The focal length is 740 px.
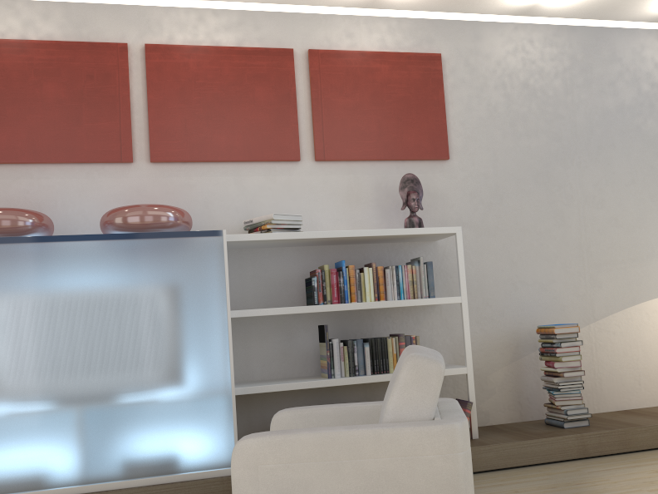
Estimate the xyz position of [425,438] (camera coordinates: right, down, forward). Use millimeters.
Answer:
(363, 718, 2736)

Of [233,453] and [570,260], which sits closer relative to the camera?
[233,453]

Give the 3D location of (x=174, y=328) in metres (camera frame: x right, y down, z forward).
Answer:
(-0.87, 0.46, 4.16)

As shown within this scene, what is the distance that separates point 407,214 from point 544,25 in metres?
1.92

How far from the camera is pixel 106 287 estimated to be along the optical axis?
410cm

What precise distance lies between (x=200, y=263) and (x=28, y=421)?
1.23 metres

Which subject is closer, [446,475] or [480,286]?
[446,475]

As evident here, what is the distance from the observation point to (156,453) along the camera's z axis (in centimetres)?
406

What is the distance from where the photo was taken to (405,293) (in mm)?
4808

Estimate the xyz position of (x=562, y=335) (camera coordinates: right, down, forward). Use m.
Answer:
(1.61, 0.61, 5.01)

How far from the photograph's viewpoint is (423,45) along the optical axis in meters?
5.48

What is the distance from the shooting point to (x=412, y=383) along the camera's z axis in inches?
114

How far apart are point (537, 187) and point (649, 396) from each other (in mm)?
1831

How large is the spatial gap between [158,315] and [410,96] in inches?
96.9

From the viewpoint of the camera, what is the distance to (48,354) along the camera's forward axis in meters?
3.99

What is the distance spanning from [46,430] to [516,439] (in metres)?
2.79

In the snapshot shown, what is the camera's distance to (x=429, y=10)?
5.50 m

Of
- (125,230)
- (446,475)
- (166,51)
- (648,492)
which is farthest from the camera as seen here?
(166,51)

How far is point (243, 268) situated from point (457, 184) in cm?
169

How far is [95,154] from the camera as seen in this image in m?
4.79

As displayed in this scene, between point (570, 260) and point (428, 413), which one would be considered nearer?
point (428, 413)

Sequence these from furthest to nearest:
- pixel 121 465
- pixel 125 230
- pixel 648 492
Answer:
pixel 125 230 → pixel 121 465 → pixel 648 492

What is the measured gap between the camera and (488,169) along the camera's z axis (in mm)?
5489
